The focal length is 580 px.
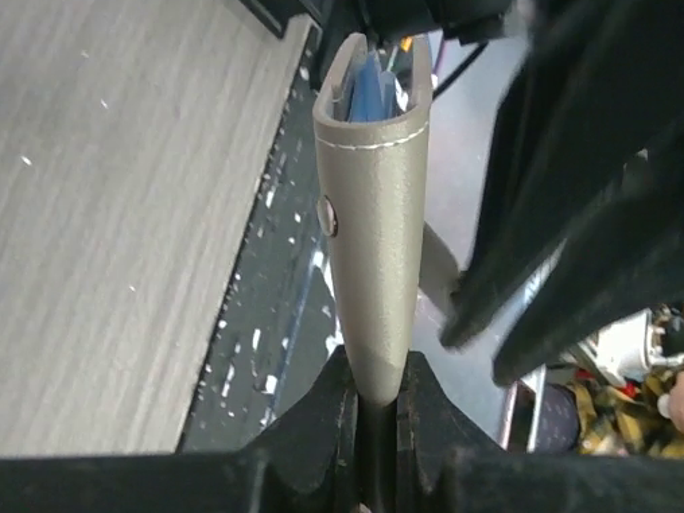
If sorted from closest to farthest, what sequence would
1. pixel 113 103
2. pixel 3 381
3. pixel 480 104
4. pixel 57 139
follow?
pixel 3 381 < pixel 57 139 < pixel 113 103 < pixel 480 104

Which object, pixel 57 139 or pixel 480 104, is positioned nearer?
pixel 57 139

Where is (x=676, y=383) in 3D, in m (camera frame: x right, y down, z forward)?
(0.614, 0.232, 1.012)

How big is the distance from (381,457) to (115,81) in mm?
262

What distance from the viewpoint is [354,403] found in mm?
104

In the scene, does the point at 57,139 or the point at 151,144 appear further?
the point at 151,144

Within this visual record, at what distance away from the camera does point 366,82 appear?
95 millimetres

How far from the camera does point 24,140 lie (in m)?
0.270

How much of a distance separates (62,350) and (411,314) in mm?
233

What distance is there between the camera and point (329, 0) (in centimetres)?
42.3

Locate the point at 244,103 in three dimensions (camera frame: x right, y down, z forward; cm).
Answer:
(-6.0, -9.6, 37.4)

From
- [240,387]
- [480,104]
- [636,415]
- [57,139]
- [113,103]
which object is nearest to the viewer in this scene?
[57,139]

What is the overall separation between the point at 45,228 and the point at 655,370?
3.362 feet

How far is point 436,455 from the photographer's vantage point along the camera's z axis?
0.249 feet

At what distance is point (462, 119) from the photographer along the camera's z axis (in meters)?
0.609

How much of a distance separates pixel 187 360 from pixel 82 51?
0.550ft

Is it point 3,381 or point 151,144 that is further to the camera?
point 151,144

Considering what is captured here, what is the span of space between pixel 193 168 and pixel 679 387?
3.282 feet

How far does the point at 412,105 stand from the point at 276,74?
32.8 centimetres

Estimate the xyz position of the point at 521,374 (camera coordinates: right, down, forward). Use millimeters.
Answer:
(50, 33, 157)

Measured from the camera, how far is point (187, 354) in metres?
0.337

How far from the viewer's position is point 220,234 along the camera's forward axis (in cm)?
35.7

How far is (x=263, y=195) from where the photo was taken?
38.5 centimetres
